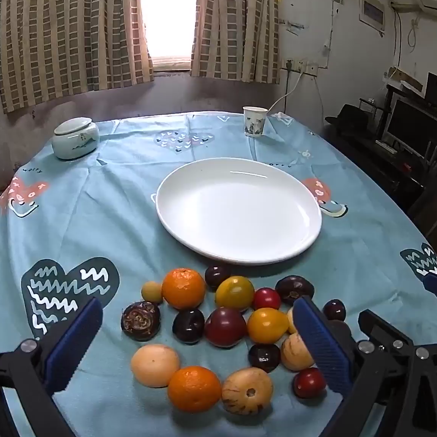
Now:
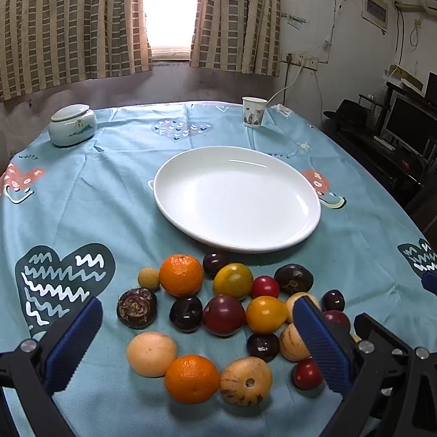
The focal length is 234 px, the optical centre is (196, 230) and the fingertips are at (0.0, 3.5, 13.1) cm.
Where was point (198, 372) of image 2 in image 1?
[200, 382]
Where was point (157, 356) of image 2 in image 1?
[160, 367]
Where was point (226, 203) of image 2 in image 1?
[227, 215]
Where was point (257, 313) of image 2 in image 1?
[258, 325]
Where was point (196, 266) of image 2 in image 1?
[198, 280]
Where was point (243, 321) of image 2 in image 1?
[244, 332]
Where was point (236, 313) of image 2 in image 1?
[237, 324]
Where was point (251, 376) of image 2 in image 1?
[251, 386]
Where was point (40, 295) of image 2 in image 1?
[46, 308]
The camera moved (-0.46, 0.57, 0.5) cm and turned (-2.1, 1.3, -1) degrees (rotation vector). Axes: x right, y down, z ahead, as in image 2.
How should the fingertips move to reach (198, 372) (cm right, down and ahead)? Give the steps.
In image 1: (200, 382)
Lens distortion: too large to triangulate
Depth by eye ~ 15.8 cm
Right of the camera ~ 0.2 cm
Down from the camera ~ 11.1 cm
Offset = (right, down, depth) - fingertips = (0.2, 11.1, 15.8) - (0.0, 3.5, 13.1) = (0.2, 7.6, 2.7) cm
Between the fingers? no
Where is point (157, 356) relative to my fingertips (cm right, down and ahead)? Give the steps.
In image 1: (160, 367)
Lens distortion: too large to triangulate
Depth by eye ~ 17.5 cm
Right of the camera ~ -3.3 cm
Down from the camera ~ 10.6 cm
Offset = (right, down, depth) - fingertips = (-3.3, 10.6, 17.5) - (0.0, 3.5, 13.1) = (-3.3, 7.1, 4.4) cm
Between the fingers? no
